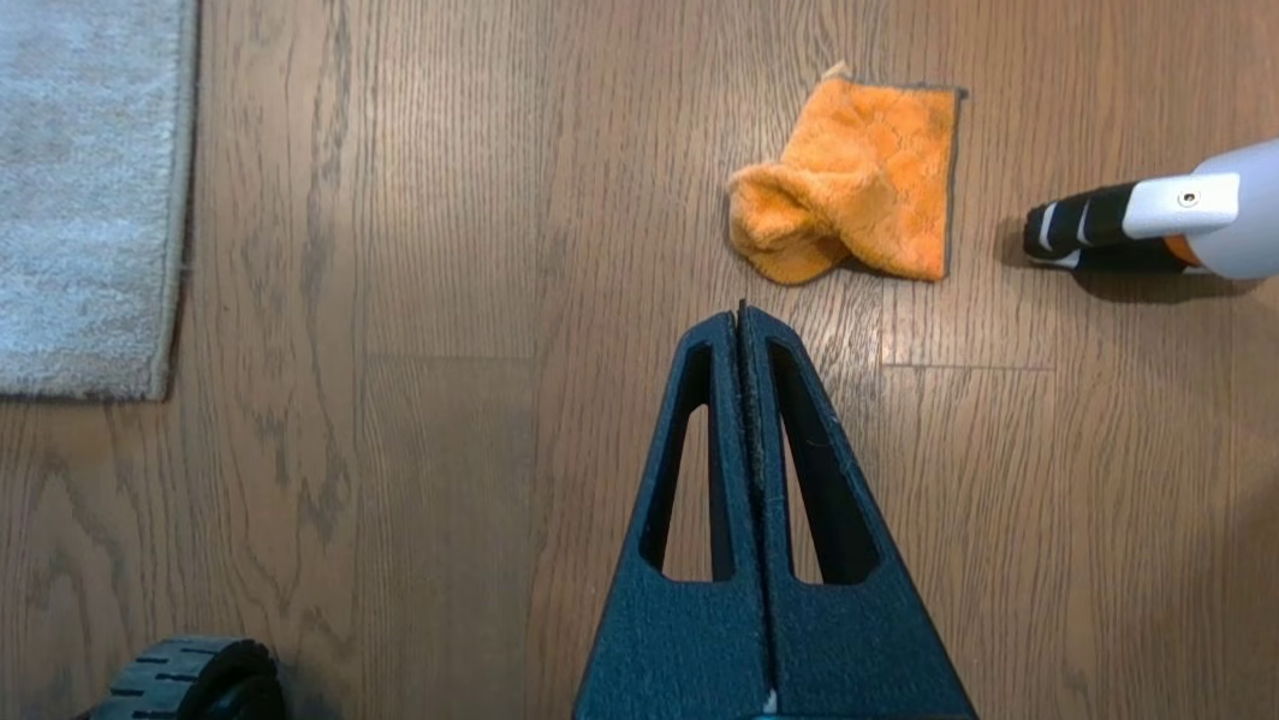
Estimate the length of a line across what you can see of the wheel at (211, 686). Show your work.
Real span ≈ 10.1 cm
Endpoints: (116, 680), (280, 691)
Span in pixels = √((280 − 116)² + (691 − 680)²) = 164 px
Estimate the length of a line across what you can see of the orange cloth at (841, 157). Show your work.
Real span ≈ 13.3 cm
Endpoints: (835, 264), (847, 79)
Span in pixels = √((847 − 835)² + (264 − 79)²) = 185 px
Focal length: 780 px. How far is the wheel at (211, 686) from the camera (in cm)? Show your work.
Distance = focal length × real span ÷ span in pixels = 780 × 10.1 ÷ 164 = 48.0 cm
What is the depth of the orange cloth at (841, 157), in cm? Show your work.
Distance = focal length × real span ÷ span in pixels = 780 × 13.3 ÷ 185 = 56.1 cm
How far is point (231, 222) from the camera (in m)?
0.585
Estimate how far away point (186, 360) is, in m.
0.582
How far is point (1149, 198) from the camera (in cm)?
45.2
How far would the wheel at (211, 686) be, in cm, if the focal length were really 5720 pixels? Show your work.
Distance = focal length × real span ÷ span in pixels = 5720 × 10.1 ÷ 164 = 352.3 cm
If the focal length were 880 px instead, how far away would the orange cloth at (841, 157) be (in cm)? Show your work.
Distance = focal length × real span ÷ span in pixels = 880 × 13.3 ÷ 185 = 63.3 cm
